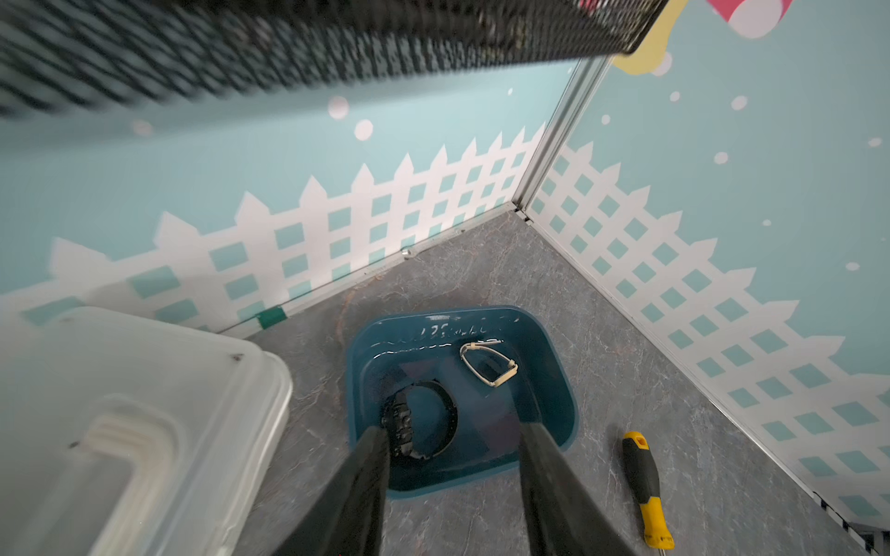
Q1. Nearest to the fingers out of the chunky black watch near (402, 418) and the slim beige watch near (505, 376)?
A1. The chunky black watch

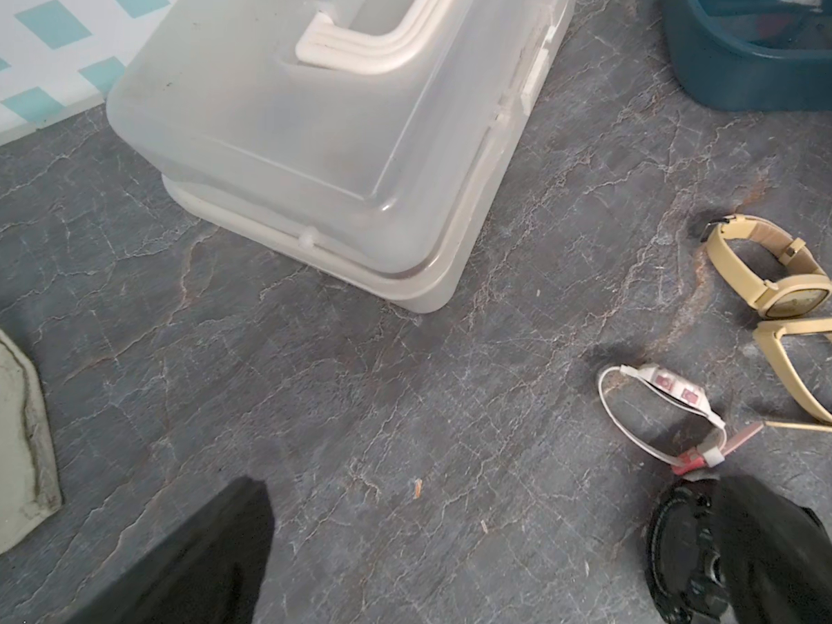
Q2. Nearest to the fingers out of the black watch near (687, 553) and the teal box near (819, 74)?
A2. The black watch

